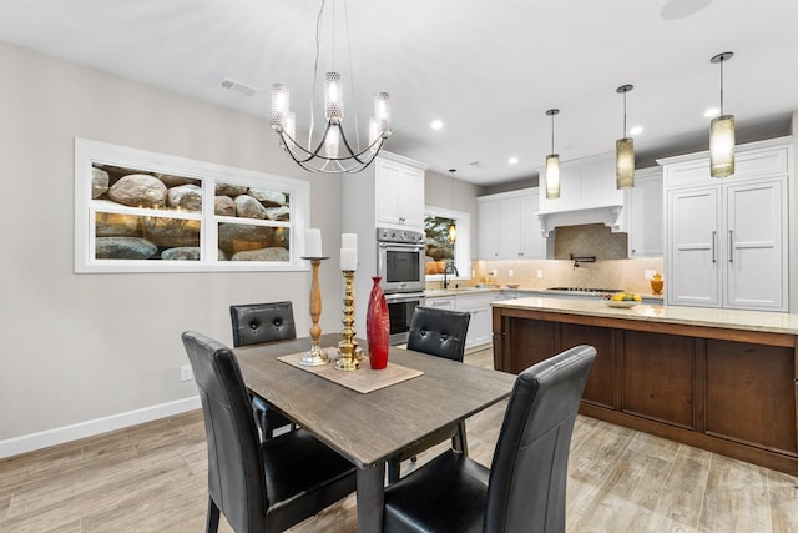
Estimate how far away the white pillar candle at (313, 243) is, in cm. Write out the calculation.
Opposite edges: (314, 228), (313, 258)
Physical span ≈ 14.4 cm
Apparent span = √((314 - 313)² + (258 - 228)²) = 30 px
Focal length ≈ 370 px
Distance from the camera = focal length · physical span / apparent span = 370 · 14.4 / 30 = 177.6 cm
